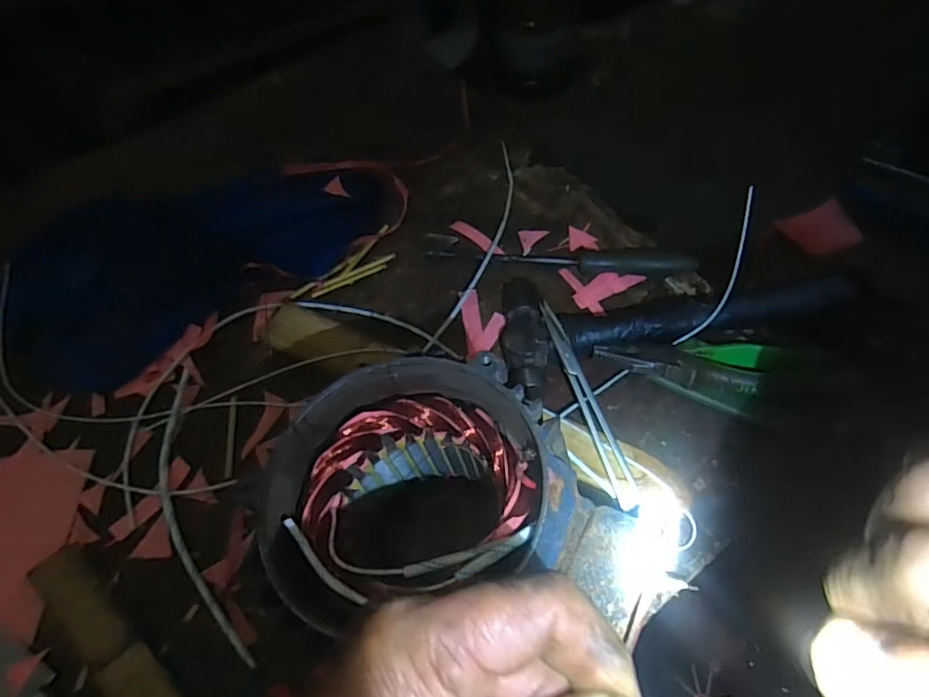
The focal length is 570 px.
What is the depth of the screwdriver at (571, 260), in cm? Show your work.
Opposite edges: (432, 257), (696, 259)
Physical size across the line of sight ~ 24.5 cm
Apparent size = sqrt((696 - 432)**2 + (259 - 257)**2) = 264 px
Depth = focal length * physical size / apparent size = 570 * 24.5 / 264 = 52.9 cm
